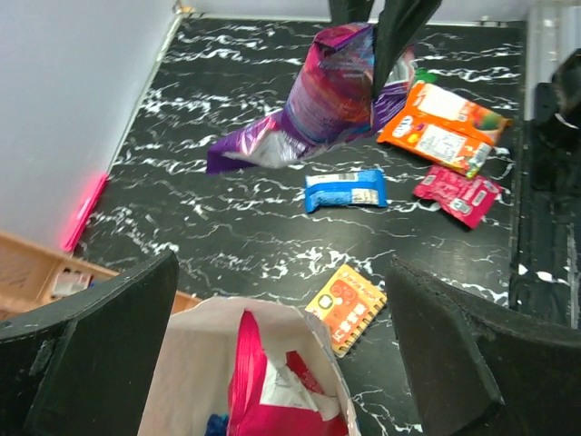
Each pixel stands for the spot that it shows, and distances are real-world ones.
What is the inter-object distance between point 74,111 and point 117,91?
0.112 metres

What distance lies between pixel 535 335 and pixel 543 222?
0.548 metres

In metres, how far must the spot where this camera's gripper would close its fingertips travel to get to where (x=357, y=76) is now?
0.117

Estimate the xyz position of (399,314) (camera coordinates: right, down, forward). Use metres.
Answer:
(0.043, 0.034, 0.130)

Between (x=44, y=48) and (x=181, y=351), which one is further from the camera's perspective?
(x=44, y=48)

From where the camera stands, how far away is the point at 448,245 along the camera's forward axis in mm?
520

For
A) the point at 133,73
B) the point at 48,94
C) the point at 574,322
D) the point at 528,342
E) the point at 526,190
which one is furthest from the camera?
the point at 133,73

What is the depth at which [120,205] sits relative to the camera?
2.143ft

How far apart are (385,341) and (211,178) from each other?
0.393m

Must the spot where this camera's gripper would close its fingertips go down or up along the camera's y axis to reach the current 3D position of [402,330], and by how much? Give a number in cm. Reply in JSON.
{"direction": "down", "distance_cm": 2.0}

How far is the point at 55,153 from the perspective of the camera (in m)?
0.599

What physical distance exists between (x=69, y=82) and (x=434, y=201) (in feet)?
2.097

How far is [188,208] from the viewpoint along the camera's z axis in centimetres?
62.5

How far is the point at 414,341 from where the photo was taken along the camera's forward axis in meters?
0.115

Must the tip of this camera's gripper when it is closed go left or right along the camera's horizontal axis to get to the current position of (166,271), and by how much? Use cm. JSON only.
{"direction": "left", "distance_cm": 4.3}

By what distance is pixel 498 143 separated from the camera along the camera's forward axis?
1.857ft

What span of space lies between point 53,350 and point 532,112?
707 mm

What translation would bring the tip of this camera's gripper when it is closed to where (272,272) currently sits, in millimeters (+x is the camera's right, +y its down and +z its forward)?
(-15, 61, 405)

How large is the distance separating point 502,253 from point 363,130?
39.6cm

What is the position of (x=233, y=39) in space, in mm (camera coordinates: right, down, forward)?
(-108, -390, 762)

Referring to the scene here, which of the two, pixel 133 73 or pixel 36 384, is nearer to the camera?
pixel 36 384

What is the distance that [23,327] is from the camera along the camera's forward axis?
2.87 inches

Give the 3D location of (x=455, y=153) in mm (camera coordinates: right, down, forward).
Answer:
(265, -103, 545)

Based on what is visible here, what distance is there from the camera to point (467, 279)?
49.8cm

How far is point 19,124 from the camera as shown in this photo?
536 mm

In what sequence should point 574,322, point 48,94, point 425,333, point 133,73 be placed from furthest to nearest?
point 133,73 → point 48,94 → point 574,322 → point 425,333
